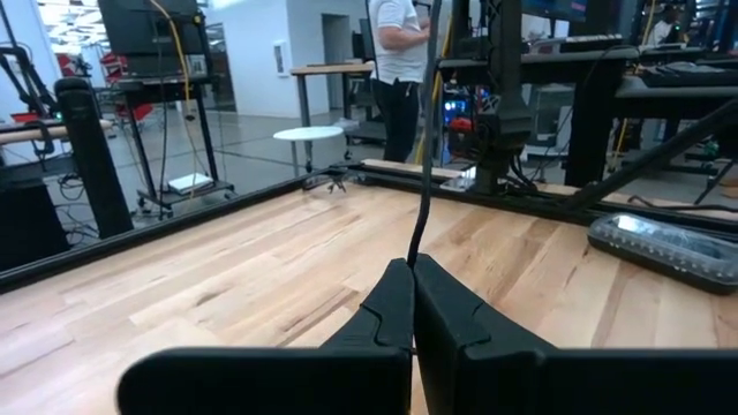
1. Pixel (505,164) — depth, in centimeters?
63.6 centimeters
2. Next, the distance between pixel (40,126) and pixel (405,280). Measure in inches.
100.5 inches
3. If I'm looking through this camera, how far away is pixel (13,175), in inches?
81.3 inches
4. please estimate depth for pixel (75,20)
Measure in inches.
141.7 inches
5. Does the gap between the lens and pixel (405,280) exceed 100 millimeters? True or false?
false
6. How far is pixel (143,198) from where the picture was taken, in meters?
2.904 meters
